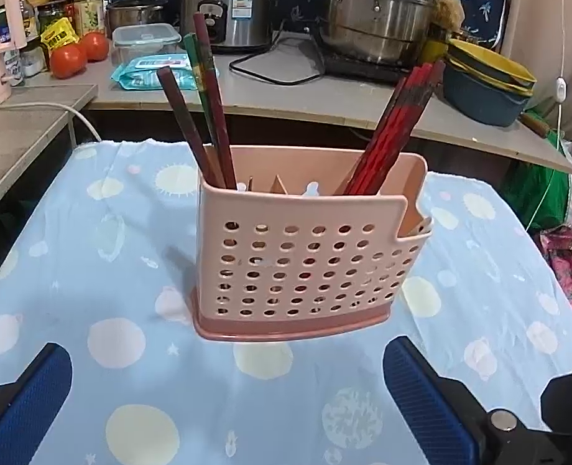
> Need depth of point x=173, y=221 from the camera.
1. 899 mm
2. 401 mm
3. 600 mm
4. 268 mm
2
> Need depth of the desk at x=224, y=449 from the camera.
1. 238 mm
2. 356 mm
1
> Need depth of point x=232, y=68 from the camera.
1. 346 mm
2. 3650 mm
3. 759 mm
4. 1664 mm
3
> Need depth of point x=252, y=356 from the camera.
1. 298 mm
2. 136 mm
1
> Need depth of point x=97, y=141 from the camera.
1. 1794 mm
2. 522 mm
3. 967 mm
2
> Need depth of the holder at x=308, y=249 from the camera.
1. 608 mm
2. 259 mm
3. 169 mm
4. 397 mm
2
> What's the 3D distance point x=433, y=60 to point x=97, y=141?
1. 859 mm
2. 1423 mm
1
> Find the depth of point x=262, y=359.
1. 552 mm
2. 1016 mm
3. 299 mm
3
